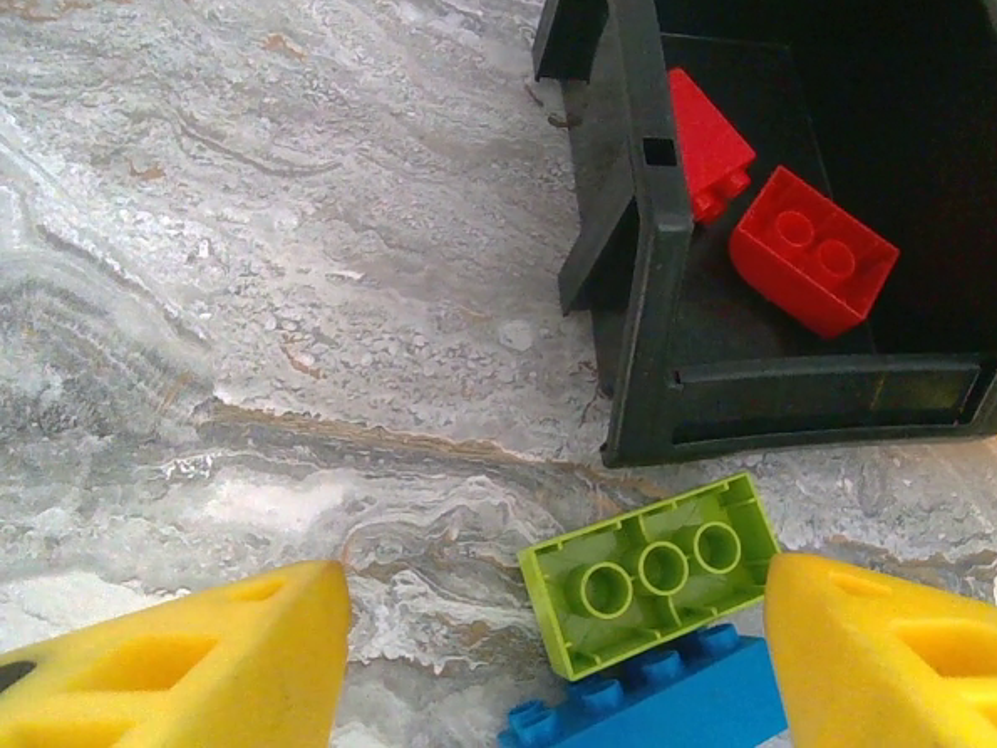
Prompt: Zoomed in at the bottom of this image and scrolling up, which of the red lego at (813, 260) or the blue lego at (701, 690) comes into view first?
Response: the blue lego

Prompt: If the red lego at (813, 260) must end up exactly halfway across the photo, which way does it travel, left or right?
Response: left

